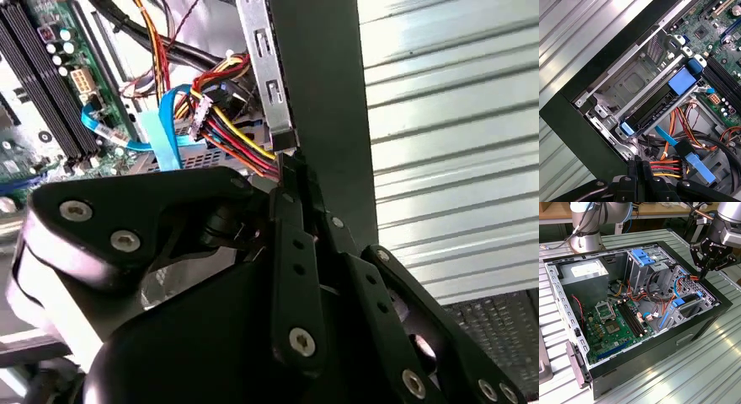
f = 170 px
Comparing how far the motherboard seen at (729,62) and the case seen at (577,126) are from the camera, the farther is the motherboard.
From the motherboard seen at (729,62) to the case seen at (577,126) it is 0.310 m.
The distance between the camera and the point at (679,32) comes out to 0.337 m.
Comparing how far the point at (604,66) and the point at (710,52) are from the camera, the nearer is the point at (604,66).
A straight line from the point at (640,146) to the point at (699,28) would be 0.257 m long.
Checking the point at (699,28) against the point at (640,146), the farther from the camera turns out to be the point at (699,28).
The point at (564,188) has a depth from the camera of 0.351 m.
The image puts the point at (625,122) at a depth of 0.190 m.
